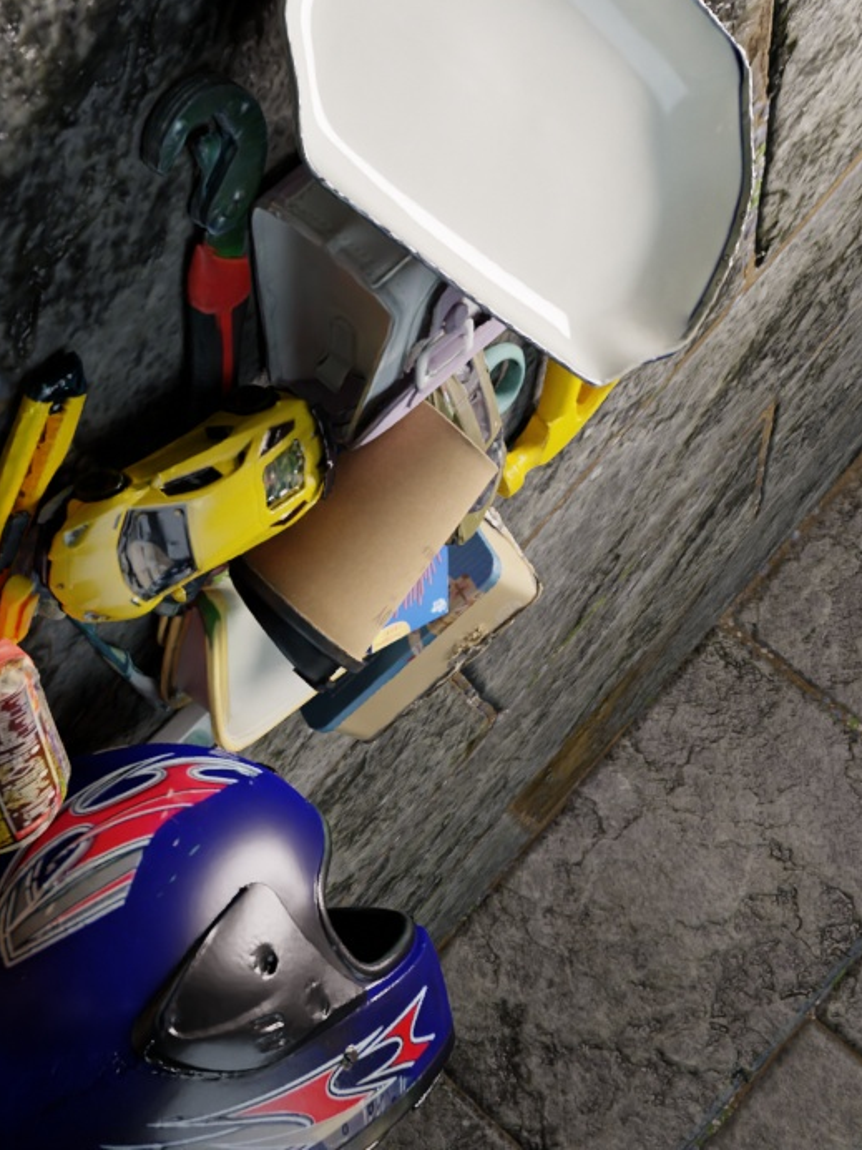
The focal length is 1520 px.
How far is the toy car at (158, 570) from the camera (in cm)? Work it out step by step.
Edge pixels: (40, 593), (187, 527)
Real size parallel to the image plane ≈ 7.6 cm
Size in the image = √((187 − 40)² + (593 − 527)²) = 161 px
Depth = focal length × real size ÷ size in the image = 1520 × 7.6 ÷ 161 = 71.8 cm
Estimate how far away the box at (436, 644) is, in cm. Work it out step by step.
Edge pixels: (318, 732), (519, 548)
Real size parallel to the image plane ≈ 17.6 cm
Size in the image = √((519 − 318)² + (732 − 548)²) = 273 px
Depth = focal length × real size ÷ size in the image = 1520 × 17.6 ÷ 273 = 98.0 cm
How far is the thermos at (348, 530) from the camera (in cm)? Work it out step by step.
Edge pixels: (269, 637), (470, 438)
Real size parallel to the image plane ≈ 14.2 cm
Size in the image = √((470 − 269)² + (637 − 438)²) = 283 px
Depth = focal length × real size ÷ size in the image = 1520 × 14.2 ÷ 283 = 76.3 cm
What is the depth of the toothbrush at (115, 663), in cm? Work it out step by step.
Edge pixels: (73, 620), (167, 707)
Real size parallel to the image plane ≈ 7.0 cm
Size in the image = √((167 − 73)² + (707 − 620)²) = 128 px
Depth = focal length × real size ÷ size in the image = 1520 × 7.0 ÷ 128 = 83.1 cm
